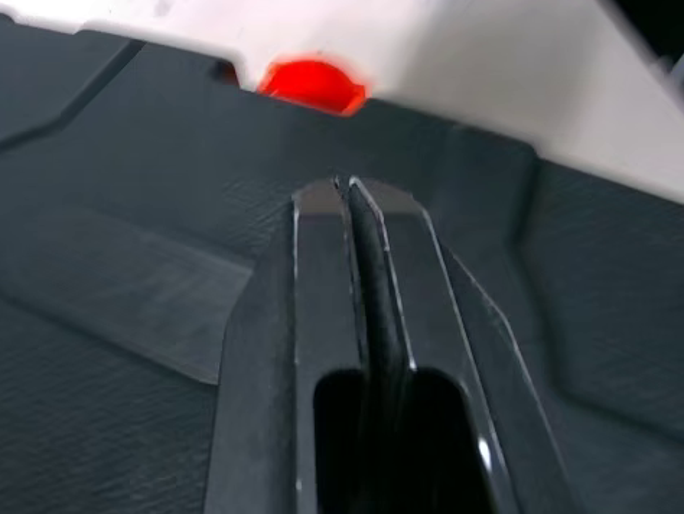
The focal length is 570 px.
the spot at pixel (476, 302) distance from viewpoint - 66 mm
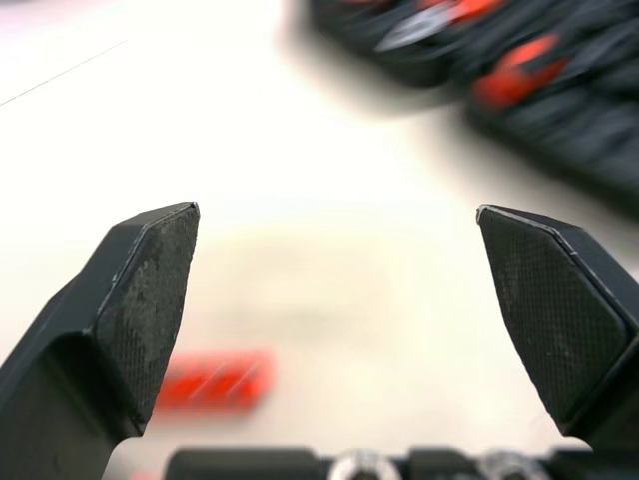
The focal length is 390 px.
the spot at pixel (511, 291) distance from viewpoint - 83 mm
